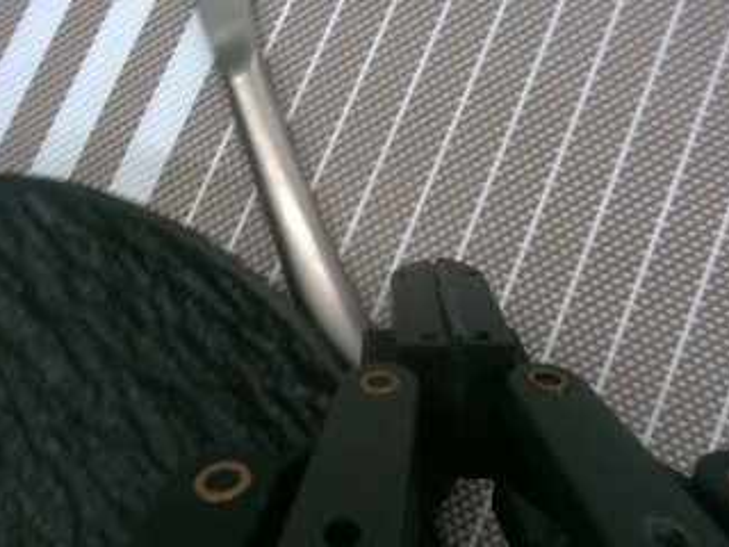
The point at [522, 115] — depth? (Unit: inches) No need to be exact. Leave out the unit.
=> 4
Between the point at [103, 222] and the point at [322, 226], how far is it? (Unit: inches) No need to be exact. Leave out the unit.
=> 2
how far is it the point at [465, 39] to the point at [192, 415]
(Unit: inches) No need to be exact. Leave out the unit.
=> 4
